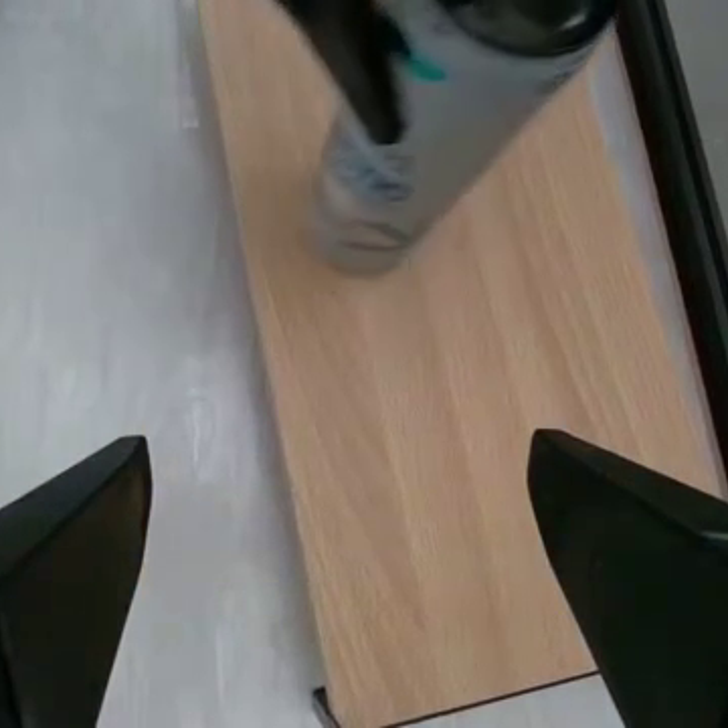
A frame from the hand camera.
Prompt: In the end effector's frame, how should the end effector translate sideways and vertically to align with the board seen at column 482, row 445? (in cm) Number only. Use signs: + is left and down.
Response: [-8.0, 8.3]

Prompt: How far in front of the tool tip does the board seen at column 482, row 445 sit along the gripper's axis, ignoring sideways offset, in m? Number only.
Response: 0.170

